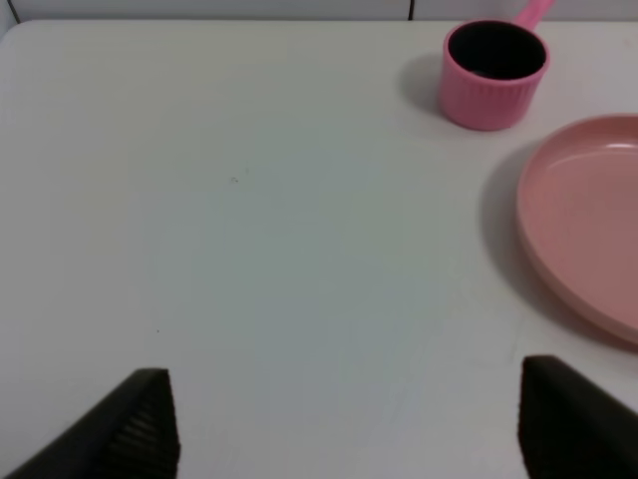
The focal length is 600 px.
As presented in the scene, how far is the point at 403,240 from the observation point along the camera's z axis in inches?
18.01

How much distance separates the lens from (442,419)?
368 mm

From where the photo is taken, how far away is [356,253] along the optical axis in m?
0.447

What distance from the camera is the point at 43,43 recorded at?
60.1 cm

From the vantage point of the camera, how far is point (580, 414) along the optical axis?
0.305ft

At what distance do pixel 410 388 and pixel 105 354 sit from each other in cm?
19.3

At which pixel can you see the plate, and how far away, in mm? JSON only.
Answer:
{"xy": [589, 234], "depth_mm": 465}

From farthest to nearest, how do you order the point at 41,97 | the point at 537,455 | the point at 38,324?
the point at 41,97
the point at 38,324
the point at 537,455

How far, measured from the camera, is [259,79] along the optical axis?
0.580 m

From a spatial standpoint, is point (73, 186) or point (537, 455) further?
point (73, 186)

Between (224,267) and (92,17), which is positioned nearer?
(224,267)

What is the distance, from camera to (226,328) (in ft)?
1.314

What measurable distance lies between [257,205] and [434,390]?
7.73 inches

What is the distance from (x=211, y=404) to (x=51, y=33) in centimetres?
44.5

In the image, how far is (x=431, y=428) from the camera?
364 millimetres

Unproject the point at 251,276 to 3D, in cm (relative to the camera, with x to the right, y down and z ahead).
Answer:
(-5.2, 2.4, 42.9)

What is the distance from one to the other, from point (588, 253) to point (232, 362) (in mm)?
272

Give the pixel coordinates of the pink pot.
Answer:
(495, 74)

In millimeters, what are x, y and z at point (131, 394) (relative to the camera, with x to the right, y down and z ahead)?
(-33, 26, 104)
